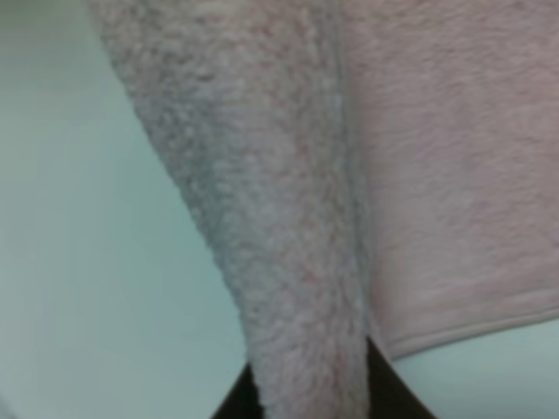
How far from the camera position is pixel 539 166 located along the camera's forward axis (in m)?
0.193

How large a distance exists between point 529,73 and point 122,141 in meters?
0.135

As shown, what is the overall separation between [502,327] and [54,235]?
0.525 ft

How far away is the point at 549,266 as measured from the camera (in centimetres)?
19.9

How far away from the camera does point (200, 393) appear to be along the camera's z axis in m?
0.218

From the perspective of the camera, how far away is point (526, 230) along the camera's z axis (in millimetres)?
196

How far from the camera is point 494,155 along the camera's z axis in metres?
0.192

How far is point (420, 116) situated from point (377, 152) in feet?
0.058

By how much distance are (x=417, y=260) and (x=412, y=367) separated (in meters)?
0.040

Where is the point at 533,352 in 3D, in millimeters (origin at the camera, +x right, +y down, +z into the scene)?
(47, 27, 110)

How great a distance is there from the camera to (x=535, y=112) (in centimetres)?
18.9

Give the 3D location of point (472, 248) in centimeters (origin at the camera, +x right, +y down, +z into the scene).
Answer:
(6.4, 1.3, 19.8)

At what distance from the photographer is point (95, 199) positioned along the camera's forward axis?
0.208 metres

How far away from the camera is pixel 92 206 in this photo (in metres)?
0.208

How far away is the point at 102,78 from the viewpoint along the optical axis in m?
0.200

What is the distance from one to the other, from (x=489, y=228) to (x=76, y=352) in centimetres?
14.2

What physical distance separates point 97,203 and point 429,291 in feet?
0.389

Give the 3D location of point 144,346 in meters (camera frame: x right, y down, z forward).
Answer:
(-0.049, 0.050, 0.216)
